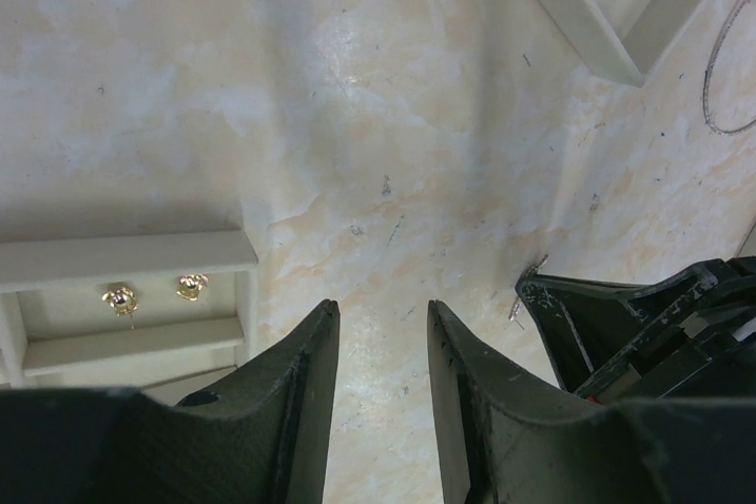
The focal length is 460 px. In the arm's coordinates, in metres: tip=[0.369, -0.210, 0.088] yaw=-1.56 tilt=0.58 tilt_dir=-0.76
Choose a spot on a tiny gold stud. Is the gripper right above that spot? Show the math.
Tiny gold stud: pixel (189, 292)
Spot straight below the gripper: (314, 226)
Offset right in the image ≈ -0.058 m
Offset up in the image ≈ -0.016 m
Image right, in the arm's axes = (cos(yaw), sin(yaw)) = (cos(-1.56), sin(-1.56)) = (0.011, -1.000)
Image up, in the arm's axes = (-sin(yaw), cos(yaw)) = (1.000, 0.011)
Move = offset right × image right + offset up × image up = -0.058 × (0.011, -1.000) + (-0.016) × (1.000, 0.011) = (-0.017, 0.058) m
New position = tip + move = (0.369, -0.210) + (-0.017, 0.058) = (0.352, -0.152) m
Length of the move = √((-0.017)² + 0.058²) = 0.060 m
Lined up (within 0.02 m)? 0.060 ≥ 0.02, so no
